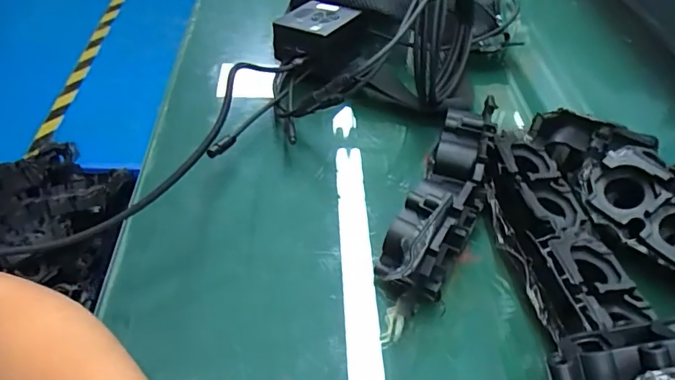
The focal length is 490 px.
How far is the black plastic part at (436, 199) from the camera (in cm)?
40.0
